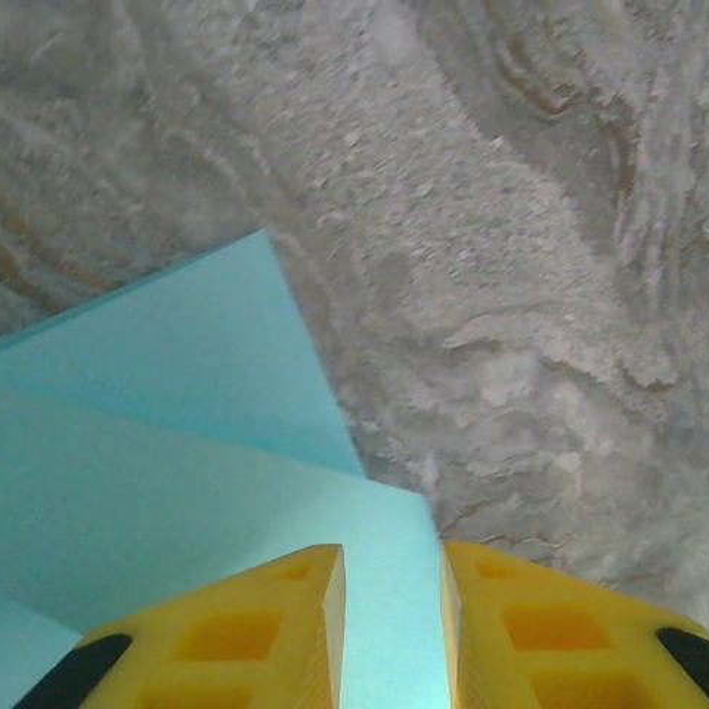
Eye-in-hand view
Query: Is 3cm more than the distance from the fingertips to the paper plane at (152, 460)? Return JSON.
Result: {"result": false}
